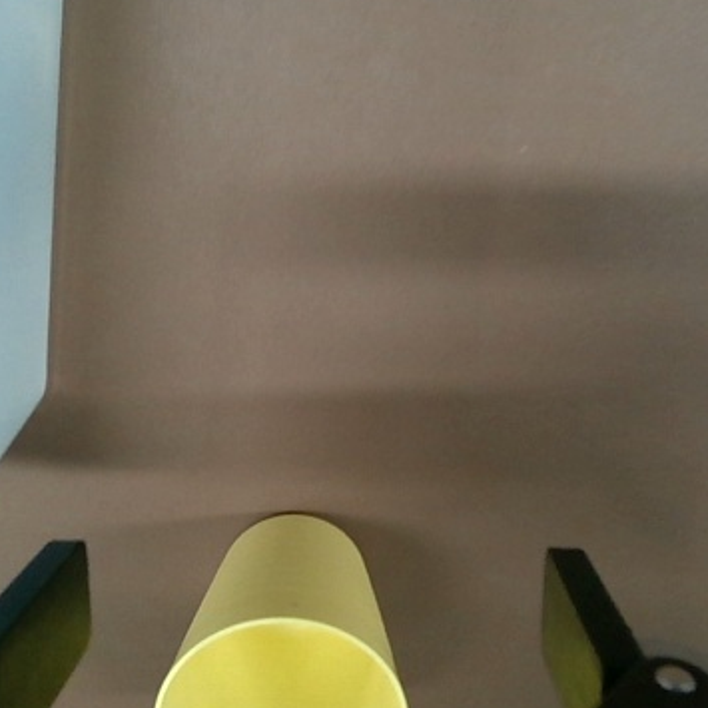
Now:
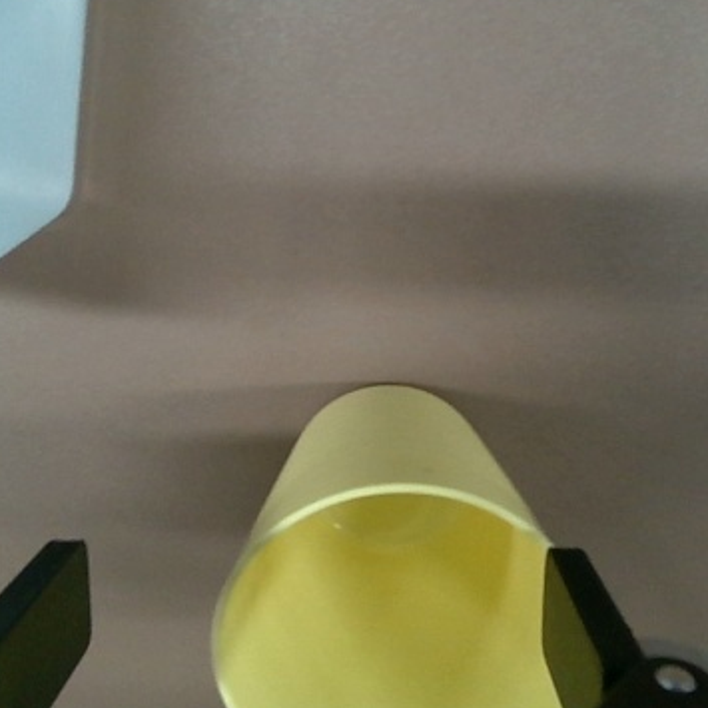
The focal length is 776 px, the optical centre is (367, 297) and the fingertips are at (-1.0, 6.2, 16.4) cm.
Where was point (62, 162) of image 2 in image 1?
[39, 367]
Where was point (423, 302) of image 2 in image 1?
[315, 451]
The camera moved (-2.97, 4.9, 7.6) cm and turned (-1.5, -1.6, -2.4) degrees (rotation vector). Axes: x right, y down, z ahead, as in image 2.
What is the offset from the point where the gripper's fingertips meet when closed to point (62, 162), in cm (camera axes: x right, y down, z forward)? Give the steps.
Match in image 1: (39, 367)
Lens distortion: small
Corrected for the turn = (39, 367) rotated by (1.5, 1.6, 2.4) degrees = (63, 333)
Disparity in y = 333 - 162 = 171 px
Pixels from centre = 333 - 297 = 36 px
Depth = (focal length × move down - pixels from centre × move ahead) / disparity = (776 × 4.9 - 36 × 7.6) / 171 = (3802.4 - 273.6) / 171 = 3528.8 / 171 = 20.6 cm
Right of the camera = (x - centre x) × depth / focal length = (62 - 367) × 20.6 / 776 = -8.1 cm
Down from the camera = (y - centre y) × depth / focal length = (162 - 297) × 20.6 / 776 = -3.6 cm
From the fingertips = (right, down, depth) - fingertips = (-8.1, -3.6, 20.6) - (-1.0, 6.2, 16.4) = (-7.1, -9.8, 4.2) cm
Between the fingers? no
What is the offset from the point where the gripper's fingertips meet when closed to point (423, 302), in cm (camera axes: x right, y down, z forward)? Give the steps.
Match in image 1: (315, 451)
Lens distortion: small
Corrected for the turn = (315, 451) rotated by (1.5, 1.6, 2.4) degrees = (331, 428)
Disparity in y = 428 - 302 = 126 px
Pixels from centre = 428 - 297 = 131 px
Depth = (focal length × move down - pixels from centre × move ahead) / disparity = (776 × 4.9 - 131 × 7.6) / 126 = (3802.4 - 995.6) / 126 = 2806.8 / 126 = 22.3 cm
Right of the camera = (x - centre x) × depth / focal length = (423 - 367) × 22.3 / 776 = 1.6 cm
Down from the camera = (y - centre y) × depth / focal length = (302 - 297) × 22.3 / 776 = 0.1 cm
From the fingertips = (right, down, depth) - fingertips = (1.6, 0.1, 22.3) - (-1.0, 6.2, 16.4) = (2.6, -6.1, 5.9) cm
Between the fingers? no
